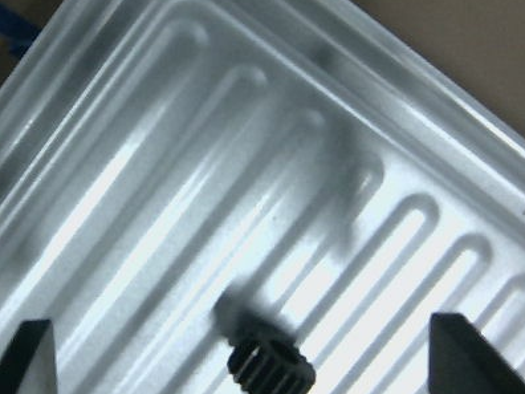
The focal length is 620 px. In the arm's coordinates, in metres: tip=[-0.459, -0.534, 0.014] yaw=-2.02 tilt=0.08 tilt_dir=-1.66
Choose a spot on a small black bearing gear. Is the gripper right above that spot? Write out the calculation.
Small black bearing gear: pixel (269, 374)
Going straight down, the gripper lands at: (230, 309)
Offset right in the picture ~ 0.008 m
Offset up in the picture ~ -0.010 m
Picture right, in the arm's axes = (cos(yaw), sin(yaw)) = (cos(-2.02), sin(-2.02)) = (-0.434, -0.901)
Picture up, in the arm's axes = (-sin(yaw), cos(yaw)) = (0.901, -0.434)
Move = offset right * picture right + offset up * picture up = 0.008 * (-0.434, -0.901) + (-0.010) * (0.901, -0.434) = (-0.012, -0.003) m
Goal = tip + move = (-0.459, -0.534) + (-0.012, -0.003) = (-0.471, -0.537) m
Distance to move = sqrt((-0.012)**2 + (-0.003)**2) = 0.012 m
Lined up (within 0.02 m)? 0.012 < 0.02, so yes
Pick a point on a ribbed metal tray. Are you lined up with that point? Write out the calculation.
Ribbed metal tray: pixel (165, 122)
Going straight down, the gripper lands at: (230, 309)
Offset right in the picture ~ -0.017 m
Offset up in the picture ~ 0.054 m
Picture right, in the arm's axes = (cos(yaw), sin(yaw)) = (cos(-2.02), sin(-2.02)) = (-0.434, -0.901)
Picture up, in the arm's axes = (-sin(yaw), cos(yaw)) = (0.901, -0.434)
Move = offset right * picture right + offset up * picture up = -0.017 * (-0.434, -0.901) + 0.054 * (0.901, -0.434) = (0.056, -0.008) m
Goal = tip + move = (-0.459, -0.534) + (0.056, -0.008) = (-0.403, -0.542) m
Distance to move = sqrt(0.056**2 + (-0.008)**2) = 0.057 m
Lined up (within 0.02 m)? 0.057 >= 0.02, so no
